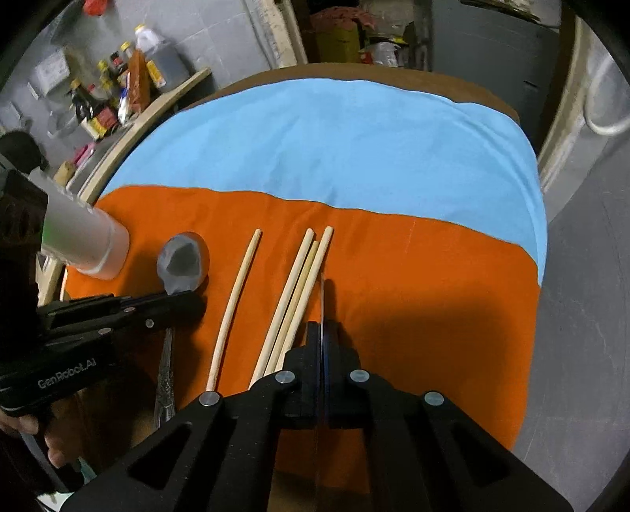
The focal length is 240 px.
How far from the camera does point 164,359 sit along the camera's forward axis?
0.415 ft

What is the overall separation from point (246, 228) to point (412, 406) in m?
0.14

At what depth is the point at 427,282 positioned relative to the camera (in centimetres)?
12.0

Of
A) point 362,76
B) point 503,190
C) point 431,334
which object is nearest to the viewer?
point 431,334

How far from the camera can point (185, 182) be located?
196mm

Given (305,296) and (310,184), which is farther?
(310,184)

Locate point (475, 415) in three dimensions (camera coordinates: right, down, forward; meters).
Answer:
(0.082, 0.081, 0.083)

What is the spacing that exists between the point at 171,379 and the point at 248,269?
0.296 ft

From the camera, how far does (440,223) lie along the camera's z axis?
0.13 metres

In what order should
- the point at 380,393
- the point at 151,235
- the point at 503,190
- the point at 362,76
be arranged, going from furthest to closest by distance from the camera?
the point at 362,76 > the point at 151,235 > the point at 503,190 > the point at 380,393

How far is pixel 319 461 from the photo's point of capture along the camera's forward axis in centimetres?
8.9

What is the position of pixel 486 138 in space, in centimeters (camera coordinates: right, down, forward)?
(14.0, -9.8, 14.5)

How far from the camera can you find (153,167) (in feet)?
0.72

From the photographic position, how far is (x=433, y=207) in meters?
0.14

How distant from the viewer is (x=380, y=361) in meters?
0.11

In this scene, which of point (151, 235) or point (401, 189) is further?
point (151, 235)

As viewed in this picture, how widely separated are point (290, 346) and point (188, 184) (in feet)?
0.55

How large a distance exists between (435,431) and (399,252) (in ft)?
0.32

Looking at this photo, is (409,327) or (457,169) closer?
(409,327)

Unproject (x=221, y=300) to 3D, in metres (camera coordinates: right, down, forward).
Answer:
(-0.057, 0.026, 0.138)

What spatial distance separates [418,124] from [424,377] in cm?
17.6

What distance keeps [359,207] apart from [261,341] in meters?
0.10

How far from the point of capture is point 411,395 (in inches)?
2.66
